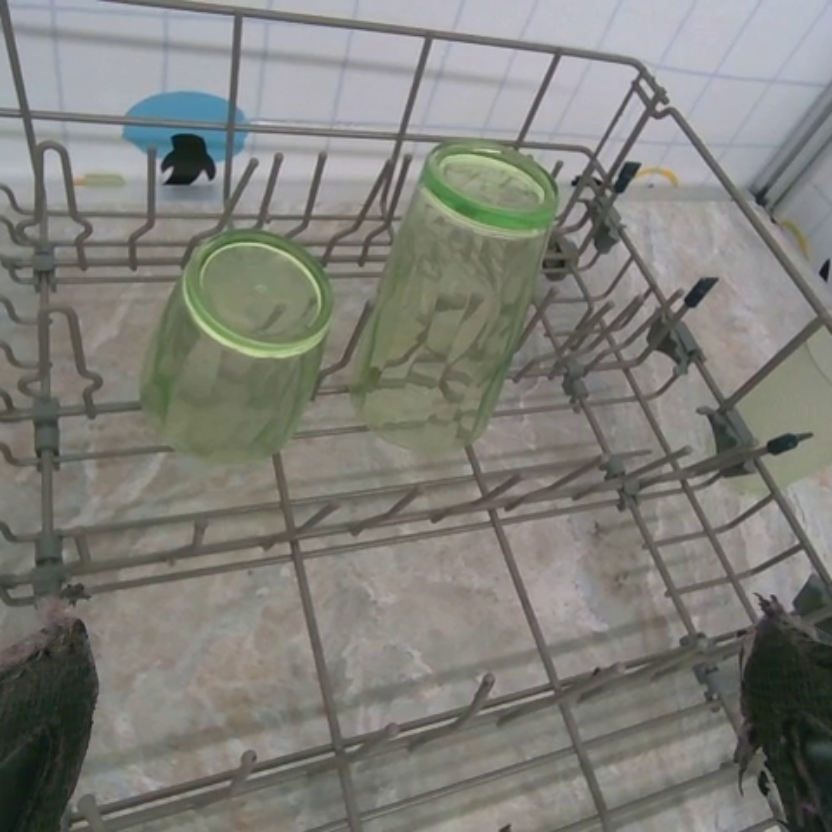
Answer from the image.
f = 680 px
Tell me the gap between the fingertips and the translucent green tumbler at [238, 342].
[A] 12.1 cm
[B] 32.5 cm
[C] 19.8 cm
C
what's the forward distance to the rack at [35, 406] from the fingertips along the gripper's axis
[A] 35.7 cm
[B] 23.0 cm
B
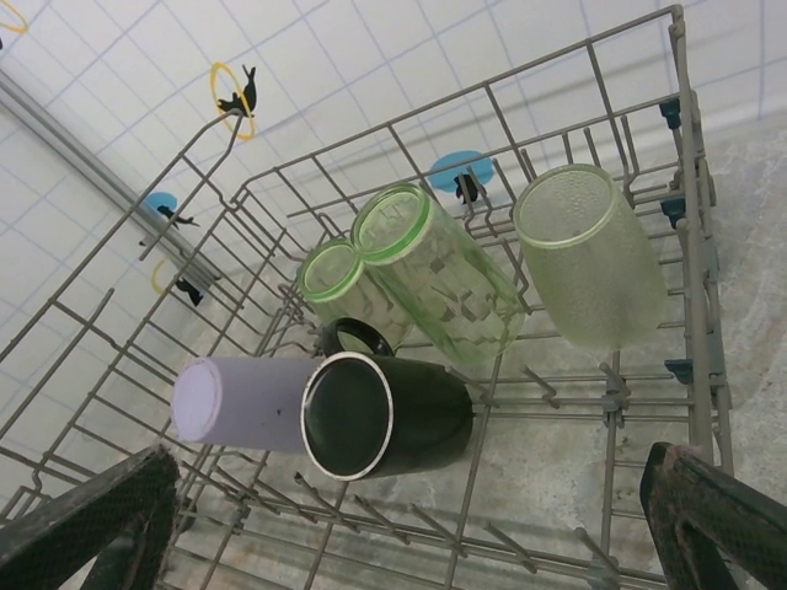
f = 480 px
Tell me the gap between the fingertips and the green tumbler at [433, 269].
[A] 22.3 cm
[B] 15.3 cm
A
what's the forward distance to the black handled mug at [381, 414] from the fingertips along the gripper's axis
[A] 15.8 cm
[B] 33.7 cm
A
